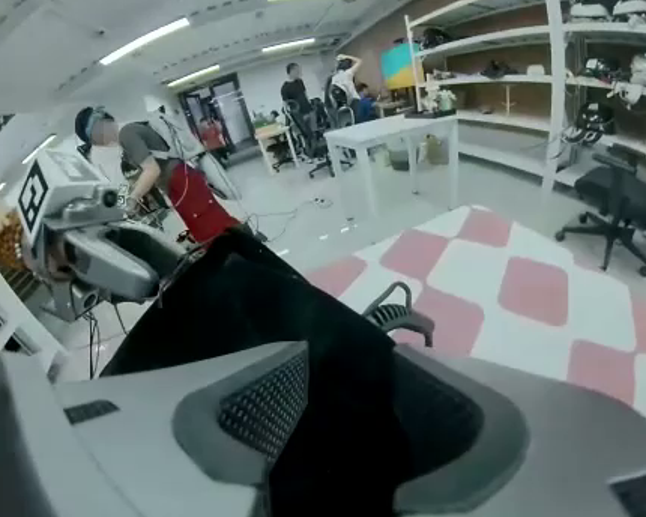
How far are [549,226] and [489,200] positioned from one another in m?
0.564

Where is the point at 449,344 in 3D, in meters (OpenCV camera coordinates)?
(0.101, 0.073, 0.164)

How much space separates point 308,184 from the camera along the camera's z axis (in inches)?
120.74

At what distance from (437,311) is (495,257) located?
0.331 ft

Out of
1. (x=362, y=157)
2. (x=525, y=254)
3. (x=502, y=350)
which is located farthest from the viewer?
(x=362, y=157)

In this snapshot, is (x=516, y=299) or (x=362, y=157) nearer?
(x=516, y=299)

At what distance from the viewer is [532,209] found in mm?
1336

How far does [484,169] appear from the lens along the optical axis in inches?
80.45

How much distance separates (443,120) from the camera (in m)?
1.156

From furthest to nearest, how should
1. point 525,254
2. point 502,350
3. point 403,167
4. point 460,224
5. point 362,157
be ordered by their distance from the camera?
point 403,167
point 362,157
point 460,224
point 525,254
point 502,350

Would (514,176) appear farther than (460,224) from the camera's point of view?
Yes

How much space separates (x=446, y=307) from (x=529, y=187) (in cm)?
236.3

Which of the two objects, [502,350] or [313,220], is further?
[313,220]

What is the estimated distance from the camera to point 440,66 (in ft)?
7.500

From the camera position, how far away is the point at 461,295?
195mm

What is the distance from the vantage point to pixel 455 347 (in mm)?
160

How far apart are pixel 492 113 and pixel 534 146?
615mm

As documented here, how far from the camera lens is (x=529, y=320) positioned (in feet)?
0.485

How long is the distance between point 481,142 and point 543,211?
5.061 feet

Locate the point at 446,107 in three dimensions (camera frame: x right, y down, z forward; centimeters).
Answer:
(79.6, -98.0, 115.3)

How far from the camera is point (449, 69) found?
2225 mm

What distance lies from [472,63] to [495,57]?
35.3cm

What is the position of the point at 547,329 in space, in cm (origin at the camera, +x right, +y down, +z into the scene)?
(18.3, 6.6, 13.4)
